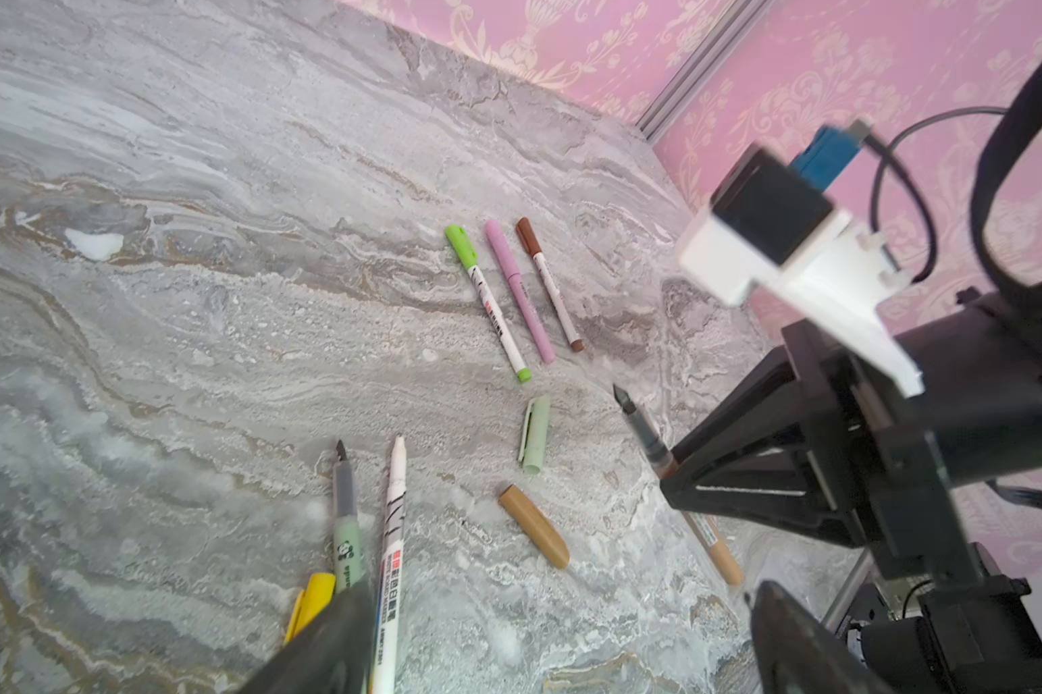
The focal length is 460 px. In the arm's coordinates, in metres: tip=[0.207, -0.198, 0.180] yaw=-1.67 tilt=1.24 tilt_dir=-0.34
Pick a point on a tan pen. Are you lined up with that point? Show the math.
Tan pen: at (659, 454)
Going straight down, the gripper lands at: (333, 690)
Error right in the image ≈ 0.094 m
Error up in the image ≈ 0.083 m
Image right, in the arm's axes = (cos(yaw), sin(yaw)) = (cos(-1.67), sin(-1.67)) = (-0.099, -0.995)
Image up, in the arm's axes = (-sin(yaw), cos(yaw)) = (0.995, -0.099)
Move = error right × image right + error up × image up = 0.094 × (-0.099, -0.995) + 0.083 × (0.995, -0.099) = (0.073, -0.102) m
Target = tip + move = (0.207, -0.198) + (0.073, -0.102) = (0.280, -0.300) m
Distance to move = √(0.073² + (-0.102)²) = 0.125 m
Lined up (within 0.02 m)? 0.125 ≥ 0.02, so no
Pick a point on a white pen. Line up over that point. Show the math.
White pen: at (456, 235)
Going straight down, the gripper lands at: (333, 690)
Error right in the image ≈ 0.007 m
Error up in the image ≈ 0.291 m
Image right, in the arm's axes = (cos(yaw), sin(yaw)) = (cos(-1.67), sin(-1.67)) = (-0.099, -0.995)
Image up, in the arm's axes = (-sin(yaw), cos(yaw)) = (0.995, -0.099)
Move = error right × image right + error up × image up = 0.007 × (-0.099, -0.995) + 0.291 × (0.995, -0.099) = (0.289, -0.036) m
Target = tip + move = (0.207, -0.198) + (0.289, -0.036) = (0.496, -0.234) m
Distance to move = √(0.289² + (-0.036)²) = 0.291 m
Already lined up (within 0.02 m)? 0.291 ≥ 0.02, so no
